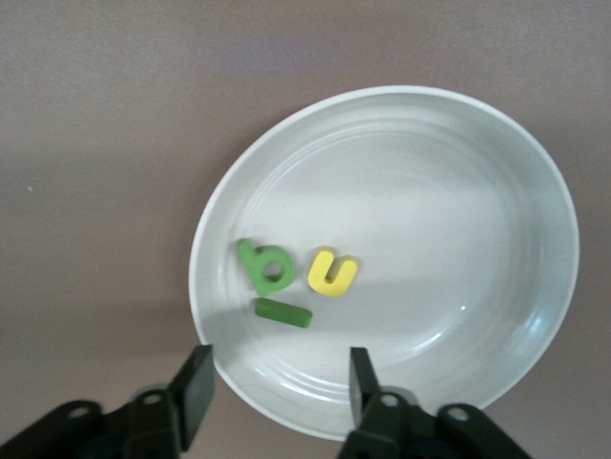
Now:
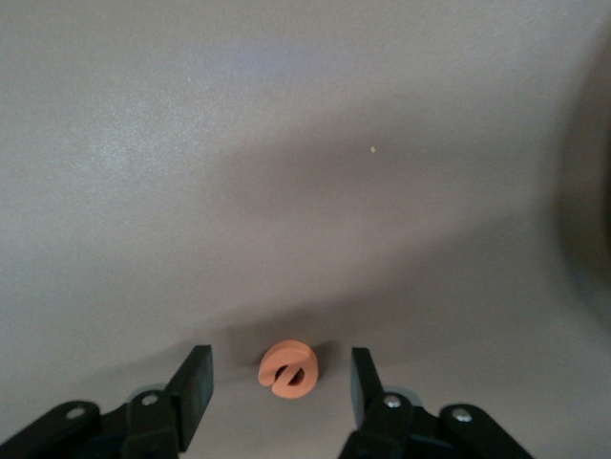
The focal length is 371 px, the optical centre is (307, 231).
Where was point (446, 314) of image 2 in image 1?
[88, 324]
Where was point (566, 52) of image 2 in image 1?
[191, 158]
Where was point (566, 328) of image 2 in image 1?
[184, 356]
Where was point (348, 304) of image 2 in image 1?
[7, 299]
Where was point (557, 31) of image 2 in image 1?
[184, 140]
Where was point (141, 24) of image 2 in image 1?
out of view
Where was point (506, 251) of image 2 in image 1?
[138, 290]
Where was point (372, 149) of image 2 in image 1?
[31, 189]
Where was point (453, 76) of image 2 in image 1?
[100, 152]
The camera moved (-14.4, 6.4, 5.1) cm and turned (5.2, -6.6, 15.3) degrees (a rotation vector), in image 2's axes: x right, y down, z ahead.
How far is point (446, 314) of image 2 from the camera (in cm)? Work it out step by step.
Same point in image 1: (88, 324)
Lens distortion: small
Without the rotation = (88, 324) rotated by (-5.2, 6.6, -15.3) degrees = (171, 403)
Parallax in x = 171 - 446 = -275 px
Pixels from centre = 171 - 307 = -136 px
Depth = (focal length * move right - pixels from centre * move ahead) / parallax = (371 * (-14.4) - (-136) * 5.1) / (-275) = (-5342.4 - (-693.6)) / (-275) = -4648.8 / (-275) = 16.9 cm
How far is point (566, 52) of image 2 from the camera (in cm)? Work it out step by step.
Same point in image 1: (191, 158)
Lens distortion: small
Without the rotation = (191, 158) rotated by (-5.2, 6.6, -15.3) degrees = (227, 220)
Parallax in x = 227 - 566 = -339 px
Pixels from centre = 227 - 307 = -80 px
Depth = (focal length * move right - pixels from centre * move ahead) / parallax = (371 * (-14.4) - (-80) * 5.1) / (-339) = (-5342.4 - (-408)) / (-339) = -4934.4 / (-339) = 14.6 cm
